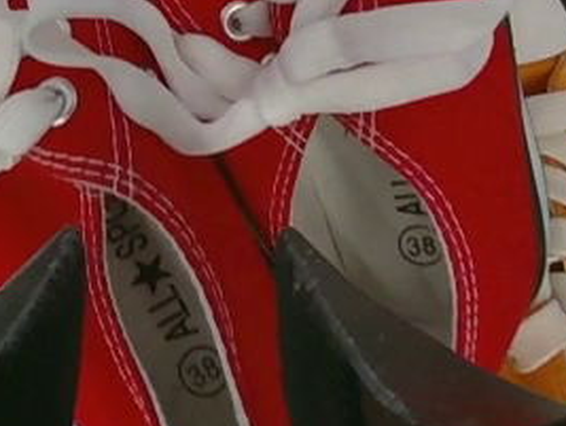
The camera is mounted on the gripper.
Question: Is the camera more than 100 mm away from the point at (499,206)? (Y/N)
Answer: Y

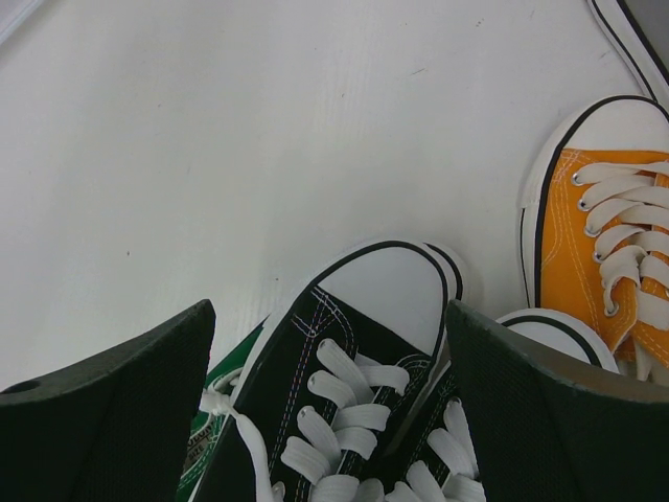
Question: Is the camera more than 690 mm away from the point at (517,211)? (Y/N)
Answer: N

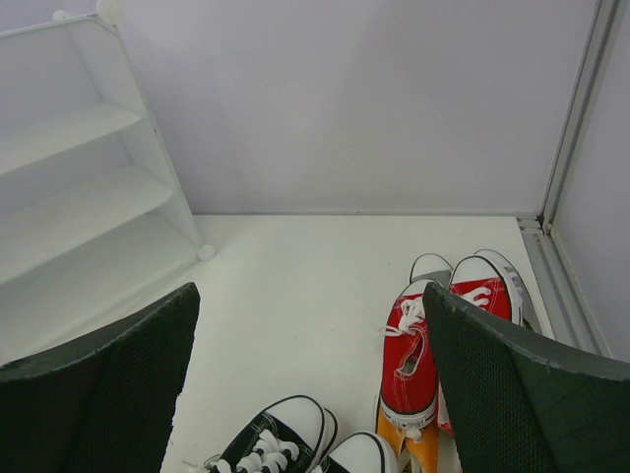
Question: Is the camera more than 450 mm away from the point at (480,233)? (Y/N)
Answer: Y

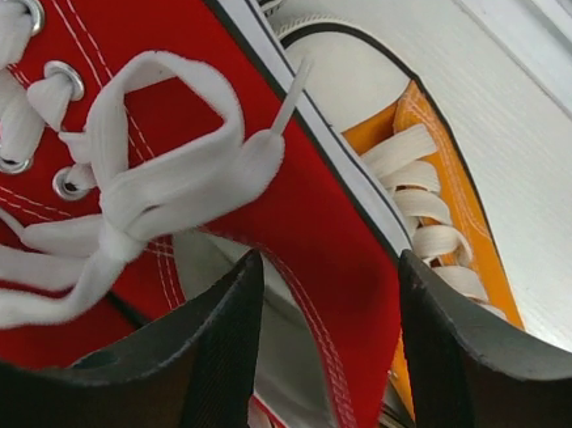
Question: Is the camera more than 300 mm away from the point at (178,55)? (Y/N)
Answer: N

